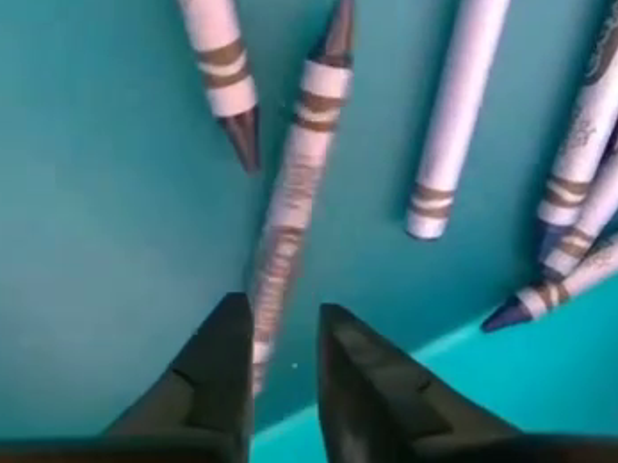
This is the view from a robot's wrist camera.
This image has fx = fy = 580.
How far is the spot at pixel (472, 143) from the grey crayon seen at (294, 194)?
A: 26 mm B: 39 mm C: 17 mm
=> B
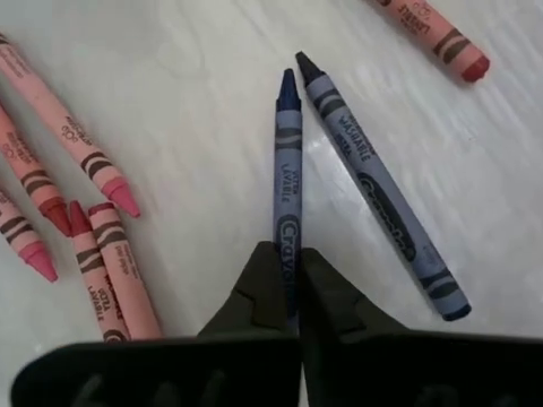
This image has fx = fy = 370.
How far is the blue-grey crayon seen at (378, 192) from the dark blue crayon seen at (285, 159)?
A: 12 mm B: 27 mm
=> B
